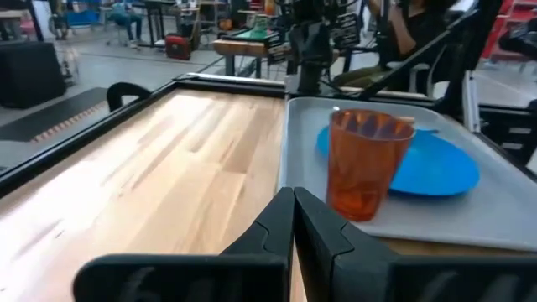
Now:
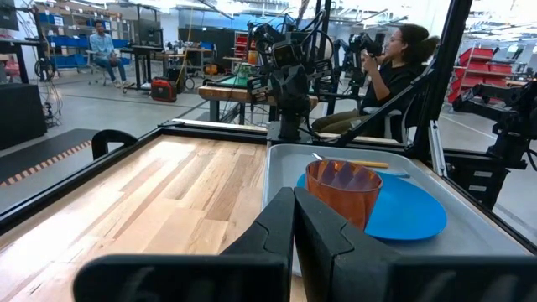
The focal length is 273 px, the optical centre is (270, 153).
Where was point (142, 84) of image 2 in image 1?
[156, 41]
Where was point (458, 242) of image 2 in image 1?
[491, 199]
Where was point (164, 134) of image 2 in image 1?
[179, 88]
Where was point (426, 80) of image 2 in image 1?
[467, 23]
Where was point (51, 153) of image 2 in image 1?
[72, 111]
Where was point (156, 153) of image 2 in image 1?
[171, 106]
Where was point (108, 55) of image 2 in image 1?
[123, 10]
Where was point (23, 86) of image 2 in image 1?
[39, 45]
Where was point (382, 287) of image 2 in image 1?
on the gripper
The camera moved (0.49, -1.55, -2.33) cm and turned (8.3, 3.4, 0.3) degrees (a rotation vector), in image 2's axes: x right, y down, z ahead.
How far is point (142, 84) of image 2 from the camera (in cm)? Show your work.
In image 1: (156, 41)
Lens distortion: small
Without the rotation = (156, 41) rotated by (-8.3, -3.4, -0.3) degrees = (142, 83)
Disparity in y = 83 - 84 = -1 px, too small to triangulate
Depth by eye ≈ 535.5 cm
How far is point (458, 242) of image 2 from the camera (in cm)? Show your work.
In image 1: (491, 199)
Lens distortion: small
Without the rotation = (491, 199) rotated by (-8.3, -3.4, -0.3) degrees = (473, 237)
Disparity in x = 473 - 458 = 15 px
Pixels from centre = 473 - 270 = 203 px
Depth = (focal length × move right - pixels from centre × move ahead) / disparity = (273 × 0.49 - 203 × (-2.33)) / 15 = (133.77 - (-472.99)) / 15 = 606.76 / 15 = 40.5 cm
